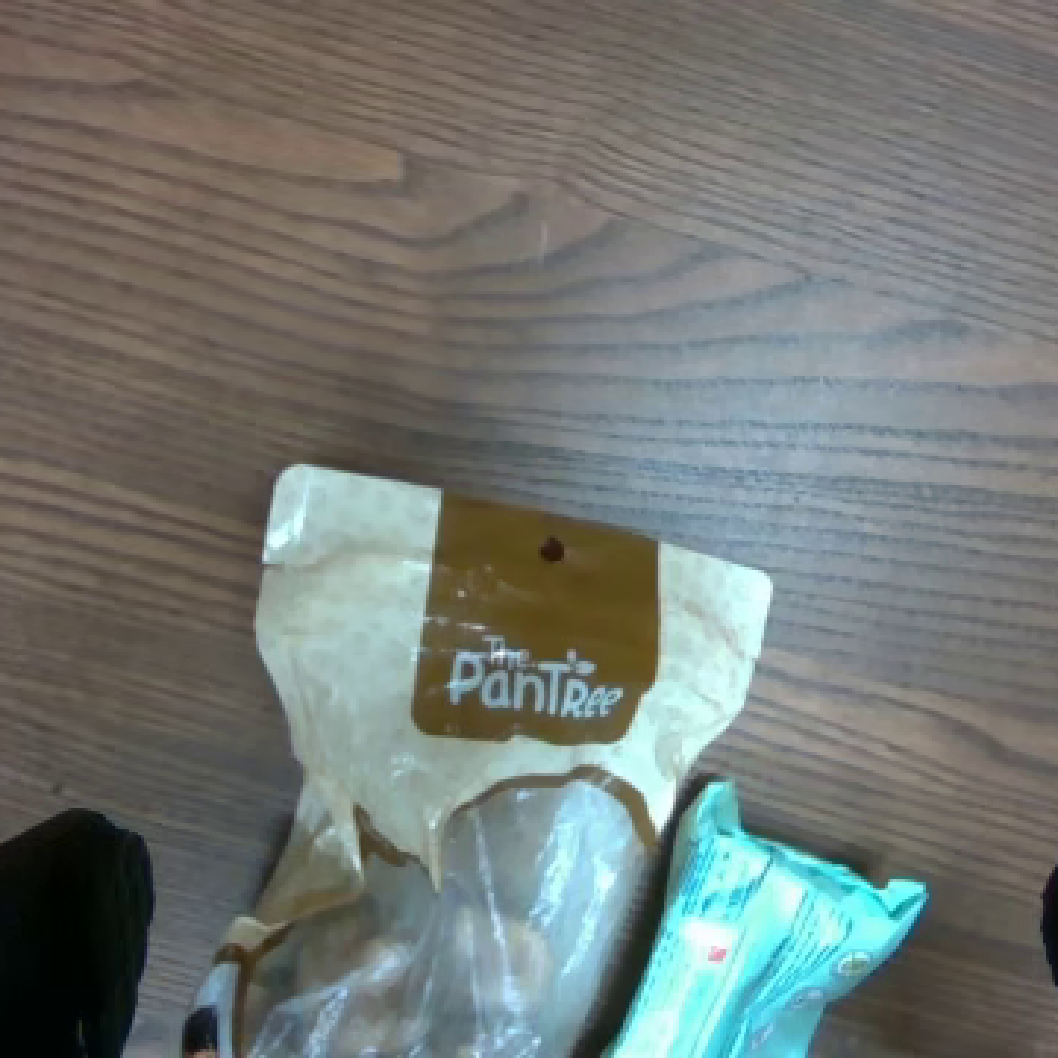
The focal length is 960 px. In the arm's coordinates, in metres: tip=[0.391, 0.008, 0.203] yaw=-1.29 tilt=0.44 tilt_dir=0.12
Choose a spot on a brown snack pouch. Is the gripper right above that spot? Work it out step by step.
Brown snack pouch: pixel (509, 648)
Going straight down, the gripper lands at: (539, 646)
Gap right in the image ≈ -0.008 m
Gap up in the image ≈ 0.000 m
Image right, in the arm's axes = (cos(yaw), sin(yaw)) = (cos(-1.29), sin(-1.29)) = (0.277, -0.961)
Image up, in the arm's axes = (-sin(yaw), cos(yaw)) = (0.961, 0.277)
Move = gap right × image right + gap up × image up = -0.008 × (0.277, -0.961) + 0.000 × (0.961, 0.277) = (-0.002, 0.008) m
Goal = tip + move = (0.391, 0.008) + (-0.002, 0.008) = (0.389, 0.016) m
Distance to move = √((-0.002)² + 0.008²) = 0.008 m
Lined up (within 0.02 m)? 0.008 < 0.02, so yes
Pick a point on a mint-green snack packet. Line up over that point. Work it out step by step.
Mint-green snack packet: pixel (783, 927)
Going straight down, the gripper lands at: (539, 646)
Gap right in the image ≈ 0.071 m
Gap up in the image ≈ -0.083 m
Image right, in the arm's axes = (cos(yaw), sin(yaw)) = (cos(-1.29), sin(-1.29)) = (0.277, -0.961)
Image up, in the arm's axes = (-sin(yaw), cos(yaw)) = (0.961, 0.277)
Move = gap right × image right + gap up × image up = 0.071 × (0.277, -0.961) + (-0.083) × (0.961, 0.277) = (-0.060, -0.091) m
Goal = tip + move = (0.391, 0.008) + (-0.060, -0.091) = (0.331, -0.083) m
Distance to move = √((-0.060)² + (-0.091)²) = 0.109 m
Already lined up (within 0.02 m)? 0.109 ≥ 0.02, so no
